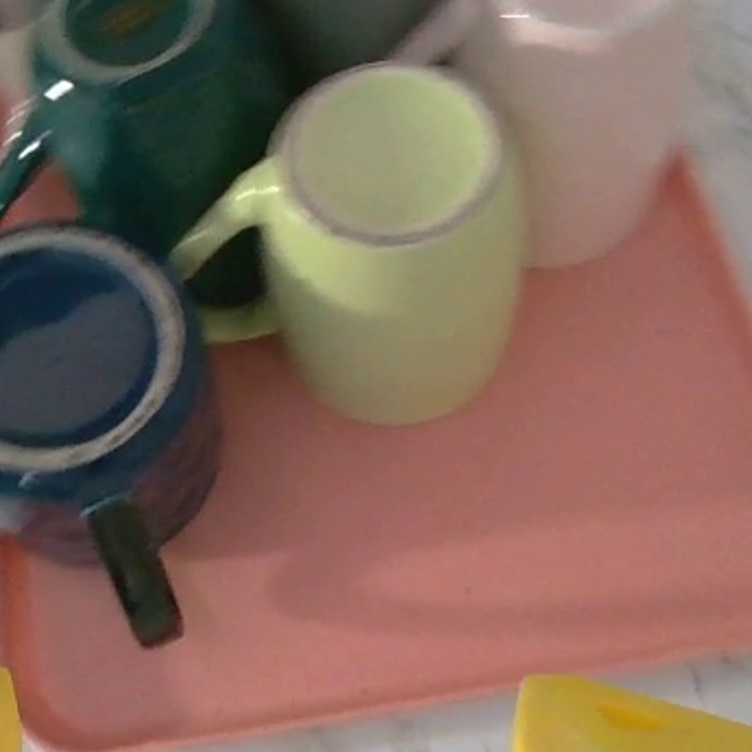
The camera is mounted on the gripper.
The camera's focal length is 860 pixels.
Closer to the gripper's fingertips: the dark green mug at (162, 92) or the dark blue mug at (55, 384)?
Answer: dark blue mug
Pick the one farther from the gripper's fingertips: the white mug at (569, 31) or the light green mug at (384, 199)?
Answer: white mug
